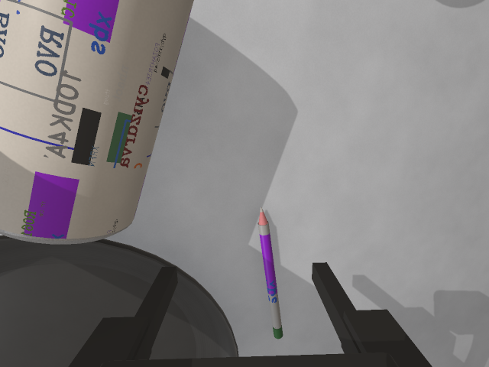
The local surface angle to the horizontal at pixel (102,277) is 0°.
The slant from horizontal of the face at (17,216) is 8°.
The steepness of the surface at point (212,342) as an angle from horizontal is 23°.
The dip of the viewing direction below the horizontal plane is 69°.
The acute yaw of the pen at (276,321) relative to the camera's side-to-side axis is 81°.
